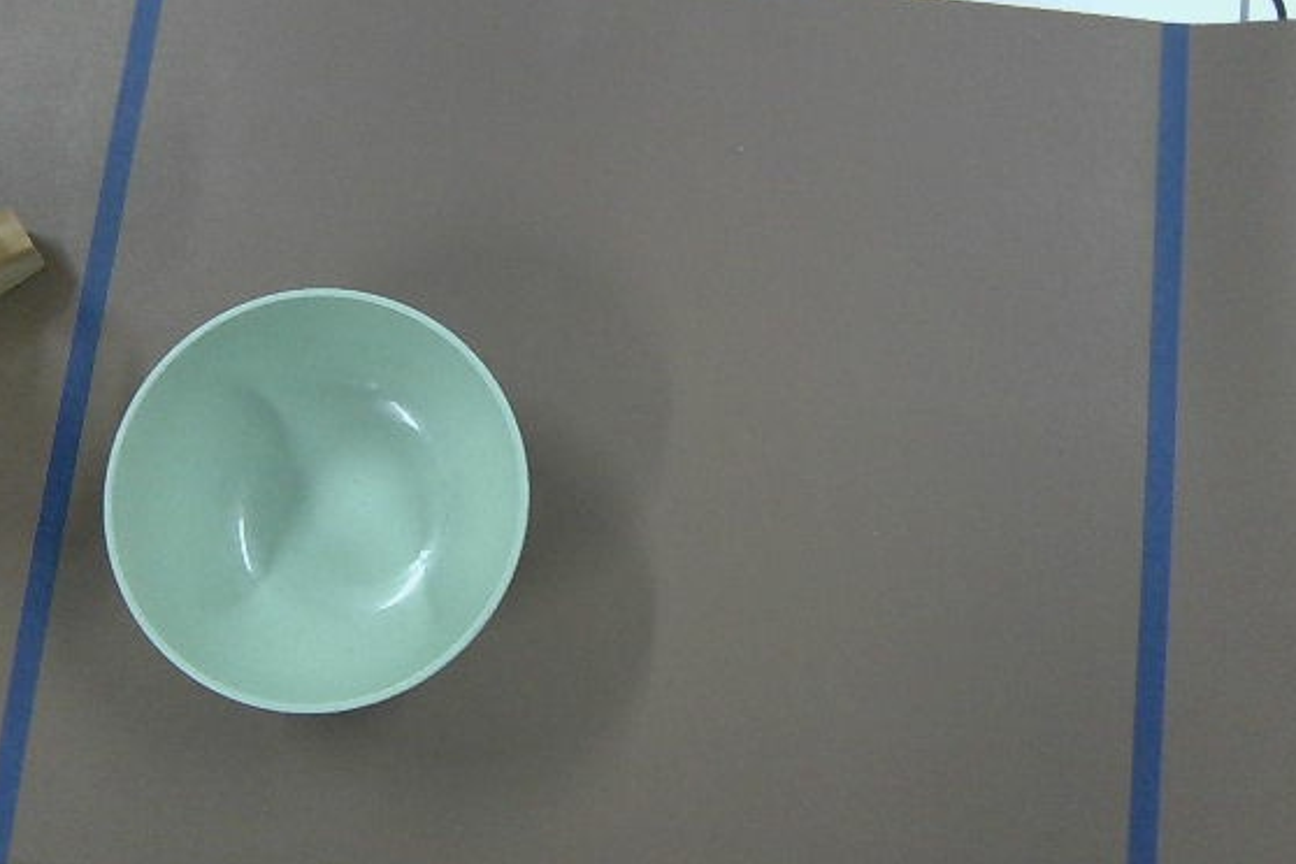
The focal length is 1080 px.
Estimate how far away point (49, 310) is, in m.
0.407
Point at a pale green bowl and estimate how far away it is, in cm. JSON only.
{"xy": [317, 502], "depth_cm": 38.8}
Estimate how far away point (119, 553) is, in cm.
33.7
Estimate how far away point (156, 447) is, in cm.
35.3
